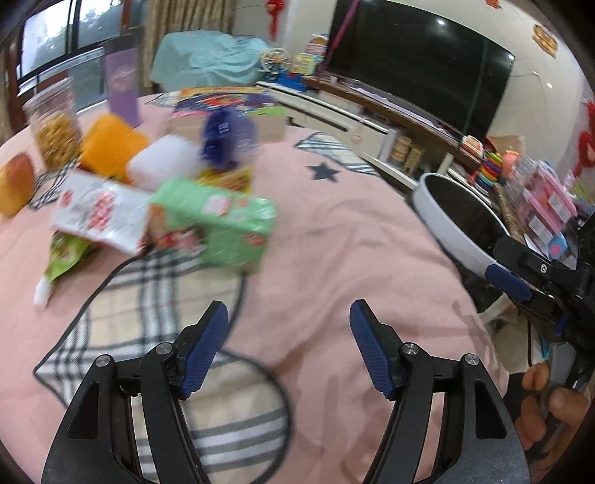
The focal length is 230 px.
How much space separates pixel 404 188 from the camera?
118.1 cm

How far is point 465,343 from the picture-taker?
0.497 ft

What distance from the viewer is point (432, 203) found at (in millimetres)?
232

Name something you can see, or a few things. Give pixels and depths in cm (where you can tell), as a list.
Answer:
- orange block [111, 145]: 16.2 cm
- TV [420, 63]
- purple bag [227, 137]: 15.9 cm
- purple box [121, 86]: 24.1 cm
- green packet [222, 223]: 13.6 cm
- white block [163, 164]: 17.3 cm

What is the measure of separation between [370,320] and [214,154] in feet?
0.517

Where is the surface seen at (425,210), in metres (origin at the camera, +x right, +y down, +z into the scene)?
(0.171, -0.043, 0.243)

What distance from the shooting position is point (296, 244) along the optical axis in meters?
0.196

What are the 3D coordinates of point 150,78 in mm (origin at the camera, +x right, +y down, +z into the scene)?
(-1274, -1548, 1421)

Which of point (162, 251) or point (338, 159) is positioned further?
point (338, 159)

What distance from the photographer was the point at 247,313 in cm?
14.8

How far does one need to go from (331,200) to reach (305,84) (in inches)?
59.08

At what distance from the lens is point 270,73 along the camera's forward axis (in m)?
1.460

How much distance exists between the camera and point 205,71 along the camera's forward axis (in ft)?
4.138

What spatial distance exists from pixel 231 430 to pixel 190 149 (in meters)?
0.218

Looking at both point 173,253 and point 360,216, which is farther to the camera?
point 360,216

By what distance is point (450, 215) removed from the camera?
332mm

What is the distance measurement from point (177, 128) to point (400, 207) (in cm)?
31.7

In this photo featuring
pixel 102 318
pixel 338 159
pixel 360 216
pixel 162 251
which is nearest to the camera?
pixel 102 318
